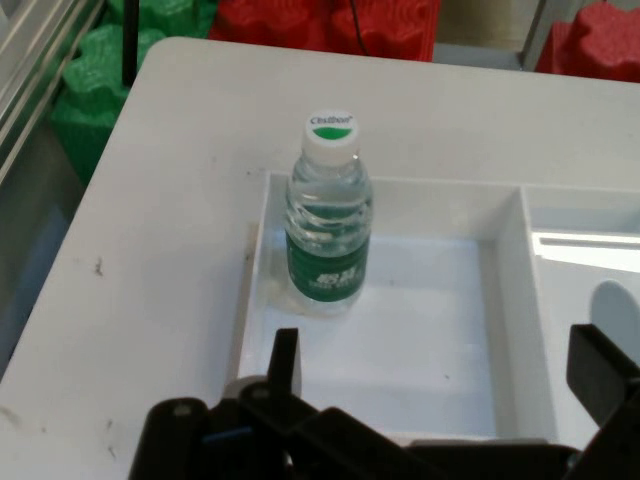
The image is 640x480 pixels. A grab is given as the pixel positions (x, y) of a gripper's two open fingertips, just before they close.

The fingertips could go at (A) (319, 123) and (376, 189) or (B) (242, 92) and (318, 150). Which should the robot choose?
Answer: A

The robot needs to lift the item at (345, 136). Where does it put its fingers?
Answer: [[268, 156], [393, 178]]

